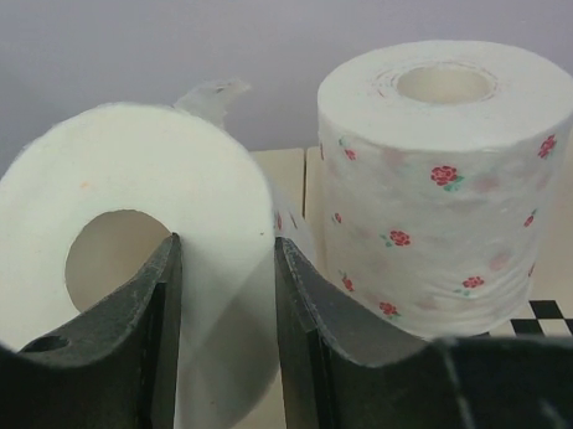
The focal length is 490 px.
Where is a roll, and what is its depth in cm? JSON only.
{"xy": [443, 134], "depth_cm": 18.6}
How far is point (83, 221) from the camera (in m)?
0.153
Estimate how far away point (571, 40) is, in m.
0.359
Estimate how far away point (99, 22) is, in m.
0.461
